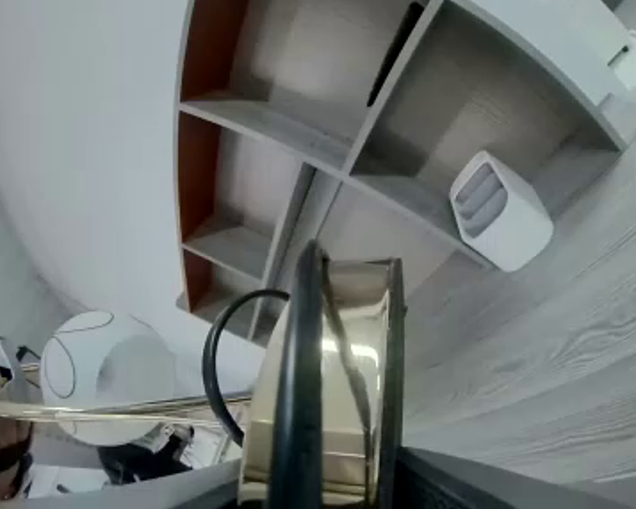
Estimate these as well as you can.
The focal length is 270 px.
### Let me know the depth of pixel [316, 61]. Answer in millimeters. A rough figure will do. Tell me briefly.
419 millimetres or so.

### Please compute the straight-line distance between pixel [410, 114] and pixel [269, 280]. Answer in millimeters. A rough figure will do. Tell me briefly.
Just about 441 millimetres.

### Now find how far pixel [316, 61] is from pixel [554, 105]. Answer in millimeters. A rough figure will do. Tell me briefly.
385 millimetres or so.

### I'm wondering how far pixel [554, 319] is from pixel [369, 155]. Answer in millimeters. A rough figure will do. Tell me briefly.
Close to 382 millimetres.

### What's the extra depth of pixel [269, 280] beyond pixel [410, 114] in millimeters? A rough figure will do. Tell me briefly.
Looks like 203 millimetres.

